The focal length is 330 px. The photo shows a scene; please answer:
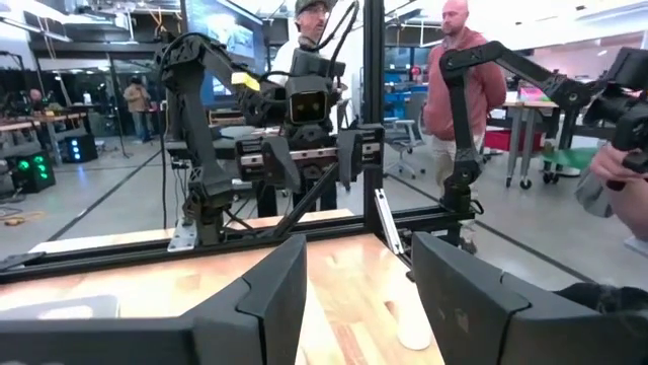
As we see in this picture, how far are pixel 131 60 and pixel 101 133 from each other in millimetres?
1302

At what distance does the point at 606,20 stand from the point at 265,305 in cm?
610.2

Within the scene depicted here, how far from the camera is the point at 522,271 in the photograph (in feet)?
7.109

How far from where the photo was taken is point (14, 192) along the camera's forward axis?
13.549 feet

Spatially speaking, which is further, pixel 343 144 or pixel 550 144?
pixel 550 144

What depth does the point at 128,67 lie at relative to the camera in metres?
5.169

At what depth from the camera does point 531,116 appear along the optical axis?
385.5cm

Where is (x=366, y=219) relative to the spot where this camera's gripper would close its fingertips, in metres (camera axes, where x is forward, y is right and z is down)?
(0.658, 0.082, 0.059)

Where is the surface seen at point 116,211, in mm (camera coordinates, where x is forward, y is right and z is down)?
(3523, -2273, 276)

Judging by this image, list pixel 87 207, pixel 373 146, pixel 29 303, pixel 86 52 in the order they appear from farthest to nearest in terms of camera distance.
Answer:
pixel 86 52, pixel 87 207, pixel 29 303, pixel 373 146

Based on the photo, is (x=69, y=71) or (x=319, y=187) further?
(x=69, y=71)

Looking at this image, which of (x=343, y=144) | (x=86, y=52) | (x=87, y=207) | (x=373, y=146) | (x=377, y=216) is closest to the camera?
(x=343, y=144)

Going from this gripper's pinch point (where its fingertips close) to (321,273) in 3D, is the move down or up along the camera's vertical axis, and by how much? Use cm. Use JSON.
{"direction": "down", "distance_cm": 14.1}

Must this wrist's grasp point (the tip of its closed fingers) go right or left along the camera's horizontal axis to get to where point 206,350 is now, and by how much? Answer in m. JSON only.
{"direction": "left", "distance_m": 0.024}

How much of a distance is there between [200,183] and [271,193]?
578 millimetres

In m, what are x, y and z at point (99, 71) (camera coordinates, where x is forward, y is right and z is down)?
(5.114, -3.580, -1.803)

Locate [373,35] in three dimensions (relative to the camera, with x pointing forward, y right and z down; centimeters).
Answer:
(65.2, 9.3, -29.9)

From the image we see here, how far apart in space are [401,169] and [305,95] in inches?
170.43

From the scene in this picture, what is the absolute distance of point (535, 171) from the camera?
454.3 cm

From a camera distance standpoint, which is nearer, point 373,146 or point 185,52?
point 373,146

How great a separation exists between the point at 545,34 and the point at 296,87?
5627mm

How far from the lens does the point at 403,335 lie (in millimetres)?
445

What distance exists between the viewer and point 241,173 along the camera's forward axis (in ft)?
1.300

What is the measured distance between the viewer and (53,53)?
4.888 metres

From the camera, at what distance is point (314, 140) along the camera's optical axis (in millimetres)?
396

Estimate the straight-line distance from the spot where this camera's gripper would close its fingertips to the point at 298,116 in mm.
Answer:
305

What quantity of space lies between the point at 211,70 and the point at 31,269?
0.497 m
